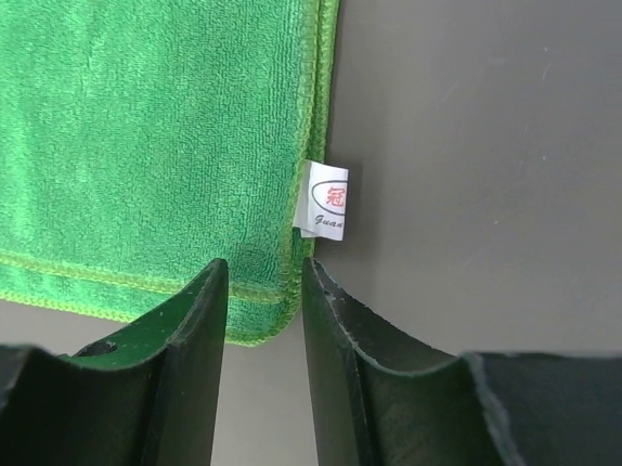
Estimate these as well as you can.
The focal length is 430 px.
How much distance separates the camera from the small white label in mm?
144 millimeters
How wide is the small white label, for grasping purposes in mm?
16 millimeters
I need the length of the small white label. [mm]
24 millimeters
